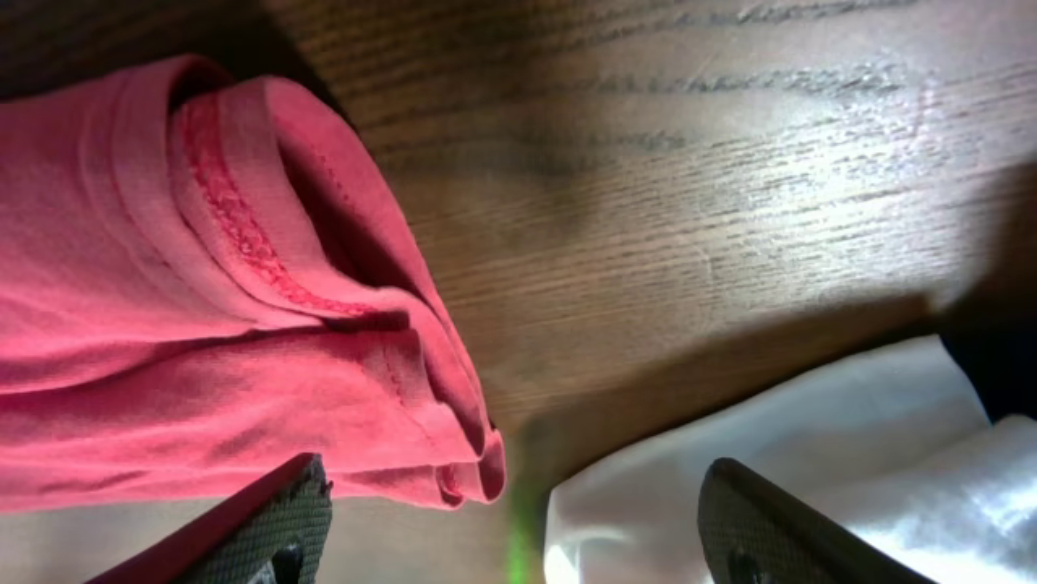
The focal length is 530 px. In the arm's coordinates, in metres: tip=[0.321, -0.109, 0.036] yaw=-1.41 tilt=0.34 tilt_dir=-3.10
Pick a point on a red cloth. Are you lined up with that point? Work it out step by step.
Red cloth: pixel (229, 334)
Going straight down, the gripper lands at: (523, 303)
Error right in the image ≈ -0.062 m
Error up in the image ≈ 0.008 m (measured in the arm's xy plane; from this camera angle, the point appears below the landing spot)
Image right, in the arm's axes = (cos(yaw), sin(yaw)) = (cos(-1.41), sin(-1.41)) = (0.160, -0.987)
Image up, in the arm's axes = (-sin(yaw), cos(yaw)) = (0.987, 0.160)
Move = error right × image right + error up × image up = -0.062 × (0.160, -0.987) + 0.008 × (0.987, 0.160) = (-0.002, 0.062) m
Target = tip + move = (0.321, -0.109) + (-0.002, 0.062) = (0.319, -0.047) m
Length of the move = √((-0.002)² + 0.062²) = 0.062 m
Lined up (within 0.02 m)? 0.062 ≥ 0.02, so no
